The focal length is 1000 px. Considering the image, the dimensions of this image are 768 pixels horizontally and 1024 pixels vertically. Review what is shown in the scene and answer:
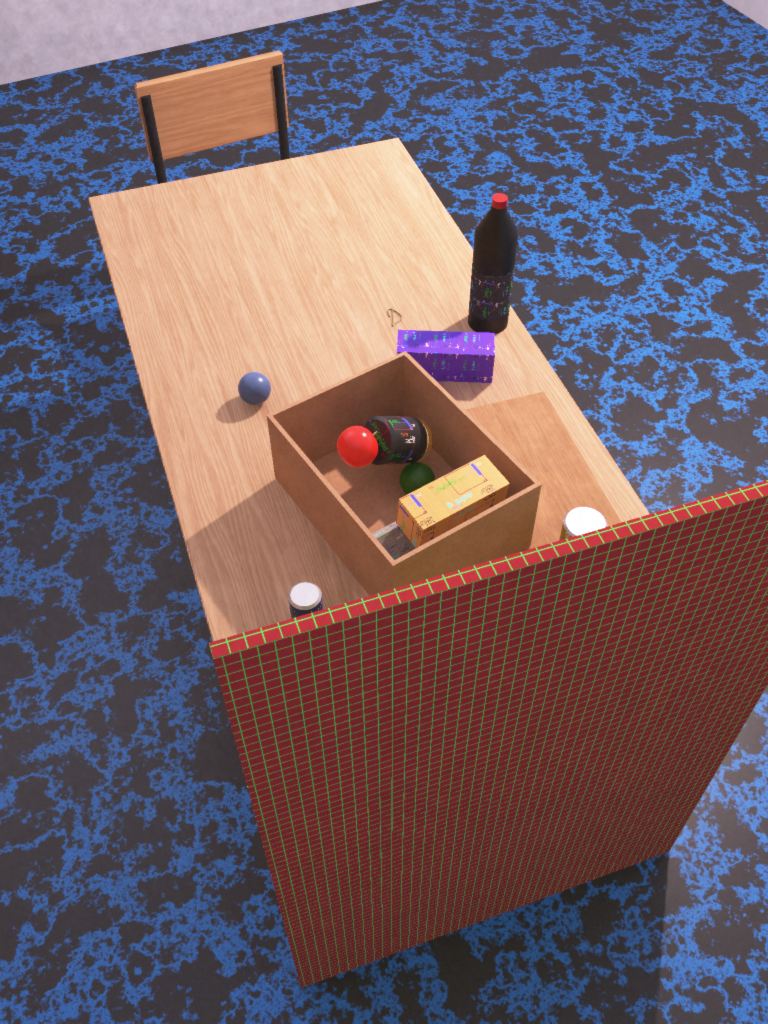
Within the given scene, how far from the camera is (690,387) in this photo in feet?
10.267

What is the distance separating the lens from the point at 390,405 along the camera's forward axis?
1.945 metres

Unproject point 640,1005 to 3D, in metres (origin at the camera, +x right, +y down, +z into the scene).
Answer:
(0.516, 0.993, 2.004)

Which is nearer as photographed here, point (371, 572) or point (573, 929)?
point (371, 572)

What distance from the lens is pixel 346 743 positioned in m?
1.269

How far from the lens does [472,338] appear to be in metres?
2.038

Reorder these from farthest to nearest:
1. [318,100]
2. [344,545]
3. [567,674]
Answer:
1. [318,100]
2. [344,545]
3. [567,674]

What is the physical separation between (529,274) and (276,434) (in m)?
1.985

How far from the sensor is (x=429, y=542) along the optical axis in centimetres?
158.7

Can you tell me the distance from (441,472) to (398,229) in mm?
791

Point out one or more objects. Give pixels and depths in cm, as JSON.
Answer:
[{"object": "box", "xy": [450, 501], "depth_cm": 164.7}, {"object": "jar", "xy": [399, 439], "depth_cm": 176.5}]

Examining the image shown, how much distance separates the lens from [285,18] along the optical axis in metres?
4.696

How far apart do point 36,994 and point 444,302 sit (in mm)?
1689

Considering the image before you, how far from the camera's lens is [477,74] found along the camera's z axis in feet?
14.380

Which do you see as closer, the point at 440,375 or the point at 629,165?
the point at 440,375

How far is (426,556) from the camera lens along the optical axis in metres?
1.599

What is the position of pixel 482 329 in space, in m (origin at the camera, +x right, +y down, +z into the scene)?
(0.213, -0.394, 2.152)

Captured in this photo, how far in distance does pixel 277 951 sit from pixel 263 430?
1.081 meters
